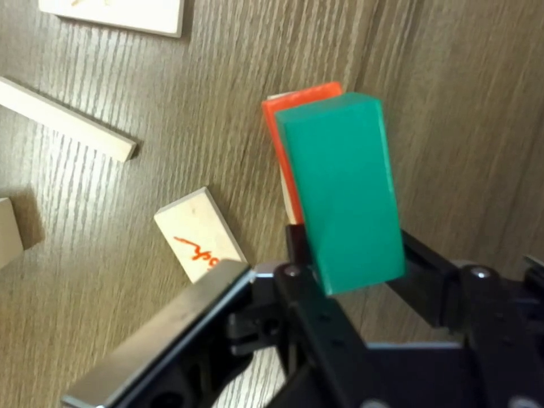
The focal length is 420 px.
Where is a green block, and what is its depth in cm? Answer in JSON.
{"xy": [332, 132], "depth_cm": 12.6}
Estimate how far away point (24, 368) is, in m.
0.239
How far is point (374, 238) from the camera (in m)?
0.137
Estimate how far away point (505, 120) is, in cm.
22.2
